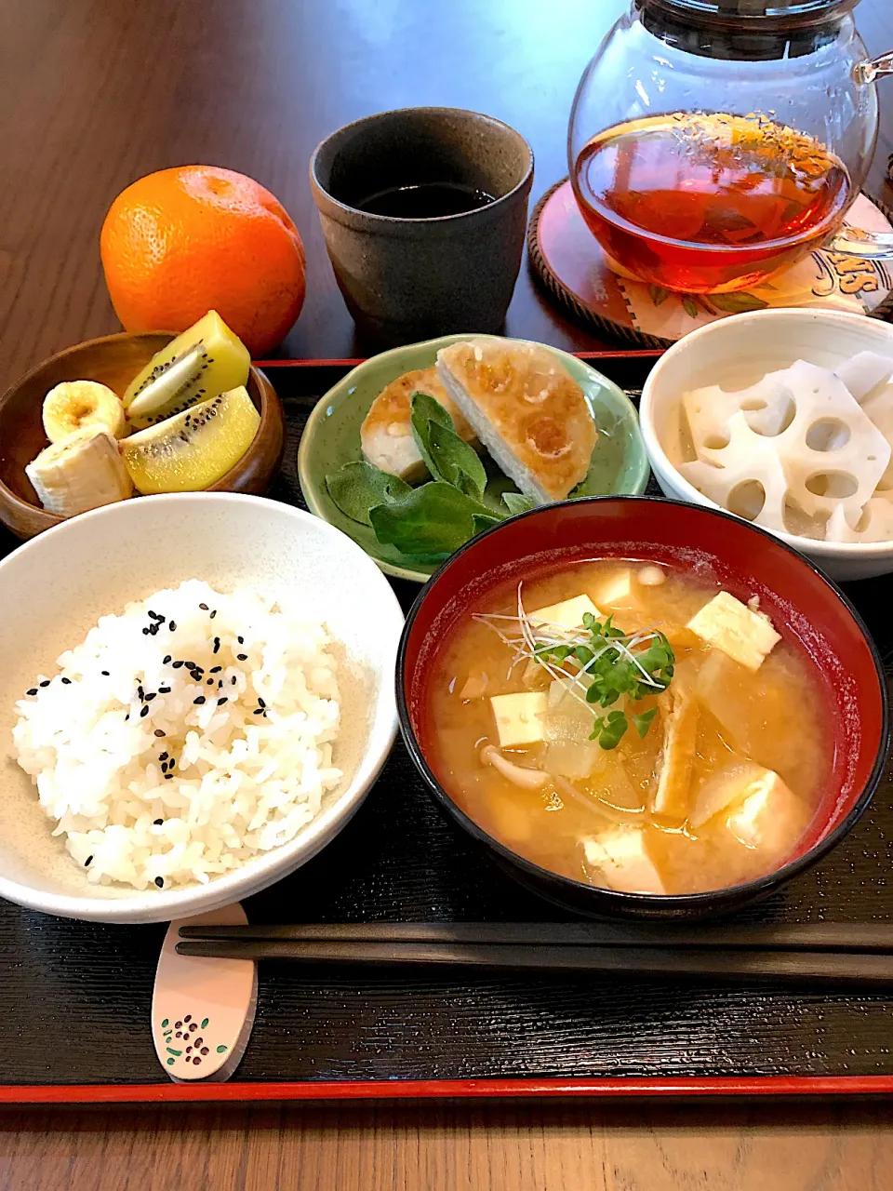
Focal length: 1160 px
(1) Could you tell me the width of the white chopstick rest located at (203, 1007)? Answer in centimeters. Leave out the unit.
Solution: 2.6
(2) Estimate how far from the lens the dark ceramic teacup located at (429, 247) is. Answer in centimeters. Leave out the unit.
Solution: 41.0
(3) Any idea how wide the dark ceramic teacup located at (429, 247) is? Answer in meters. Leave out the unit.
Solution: 0.086
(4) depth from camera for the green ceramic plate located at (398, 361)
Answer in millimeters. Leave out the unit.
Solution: 433
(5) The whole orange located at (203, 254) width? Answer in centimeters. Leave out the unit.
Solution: 7.8
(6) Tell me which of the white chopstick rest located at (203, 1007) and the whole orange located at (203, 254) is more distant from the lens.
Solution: whole orange
